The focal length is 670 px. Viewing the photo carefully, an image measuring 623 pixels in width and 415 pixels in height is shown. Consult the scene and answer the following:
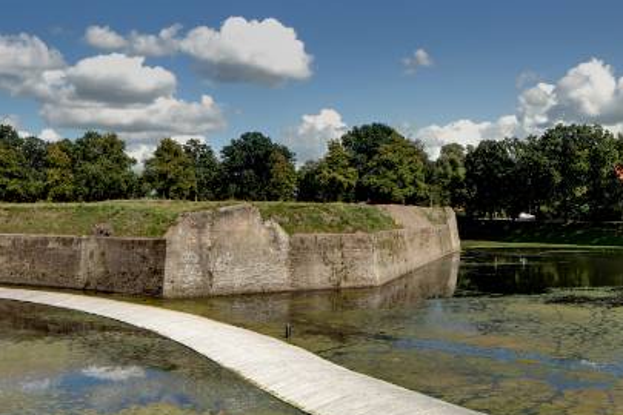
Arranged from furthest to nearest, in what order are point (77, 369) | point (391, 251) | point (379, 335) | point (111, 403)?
1. point (391, 251)
2. point (379, 335)
3. point (77, 369)
4. point (111, 403)

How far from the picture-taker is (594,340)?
2114cm

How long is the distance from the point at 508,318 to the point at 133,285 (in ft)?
52.6

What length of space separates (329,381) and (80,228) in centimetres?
2136

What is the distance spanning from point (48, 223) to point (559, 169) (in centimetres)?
5153

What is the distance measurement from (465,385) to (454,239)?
46.3 meters

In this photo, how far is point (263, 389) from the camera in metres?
15.4

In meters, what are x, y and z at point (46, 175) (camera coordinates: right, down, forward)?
(-25.87, -3.06, 64.81)

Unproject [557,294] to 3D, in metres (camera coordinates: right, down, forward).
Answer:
(11.48, 4.07, 31.70)

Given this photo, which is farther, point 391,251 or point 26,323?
point 391,251

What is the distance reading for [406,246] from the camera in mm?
42316

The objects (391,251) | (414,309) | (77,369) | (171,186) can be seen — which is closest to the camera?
(77,369)

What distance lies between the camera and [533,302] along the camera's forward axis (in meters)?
29.1

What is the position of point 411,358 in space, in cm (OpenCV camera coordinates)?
(271, 413, 1837)

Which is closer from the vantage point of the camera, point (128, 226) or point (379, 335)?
point (379, 335)

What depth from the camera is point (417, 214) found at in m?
48.8

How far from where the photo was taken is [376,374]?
16697 millimetres

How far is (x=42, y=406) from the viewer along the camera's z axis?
1414 cm

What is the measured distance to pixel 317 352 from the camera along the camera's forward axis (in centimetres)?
1907

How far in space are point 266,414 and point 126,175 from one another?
172 ft

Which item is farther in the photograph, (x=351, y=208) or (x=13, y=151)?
(x=13, y=151)

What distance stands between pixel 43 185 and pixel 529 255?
149 feet

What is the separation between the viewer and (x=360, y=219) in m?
37.2
